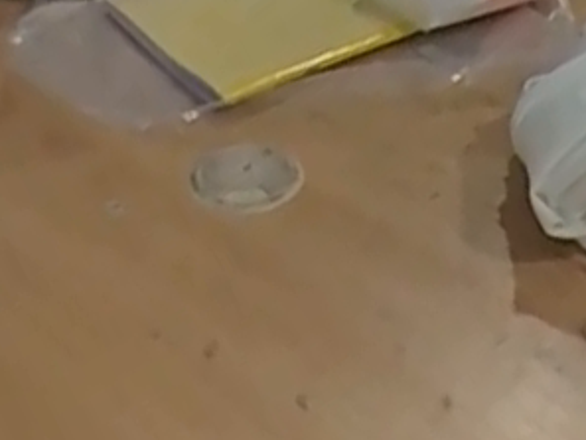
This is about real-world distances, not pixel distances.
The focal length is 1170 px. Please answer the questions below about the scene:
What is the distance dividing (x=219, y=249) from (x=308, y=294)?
6.0 cm

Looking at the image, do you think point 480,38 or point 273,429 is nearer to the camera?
point 273,429

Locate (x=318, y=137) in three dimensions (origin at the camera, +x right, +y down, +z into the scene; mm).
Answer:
(16, -51, 719)

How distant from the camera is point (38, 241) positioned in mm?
658

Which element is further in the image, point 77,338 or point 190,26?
point 190,26

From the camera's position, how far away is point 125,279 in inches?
24.48

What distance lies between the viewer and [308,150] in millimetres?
709

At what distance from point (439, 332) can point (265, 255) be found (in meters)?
0.112

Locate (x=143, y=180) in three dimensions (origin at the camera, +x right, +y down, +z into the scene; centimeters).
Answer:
(-8.5, -2.3, 68.3)

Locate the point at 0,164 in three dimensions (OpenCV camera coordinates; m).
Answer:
(-0.172, -0.033, 0.712)

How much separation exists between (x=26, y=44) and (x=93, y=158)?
111 millimetres

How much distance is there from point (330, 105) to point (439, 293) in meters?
0.177

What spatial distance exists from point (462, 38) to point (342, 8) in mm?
98

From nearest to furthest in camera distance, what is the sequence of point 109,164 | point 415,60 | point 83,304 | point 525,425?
1. point 525,425
2. point 83,304
3. point 109,164
4. point 415,60

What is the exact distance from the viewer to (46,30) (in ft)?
2.565

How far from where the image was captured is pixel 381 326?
0.598 metres

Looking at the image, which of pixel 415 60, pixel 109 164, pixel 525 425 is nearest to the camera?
pixel 525 425

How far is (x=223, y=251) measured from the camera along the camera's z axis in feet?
2.130

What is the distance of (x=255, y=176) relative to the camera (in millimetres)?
692

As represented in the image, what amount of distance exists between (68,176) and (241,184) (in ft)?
0.328

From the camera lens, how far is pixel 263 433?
1.803 feet

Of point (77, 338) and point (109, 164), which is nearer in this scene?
point (77, 338)

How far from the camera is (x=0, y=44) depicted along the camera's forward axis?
78.2 centimetres
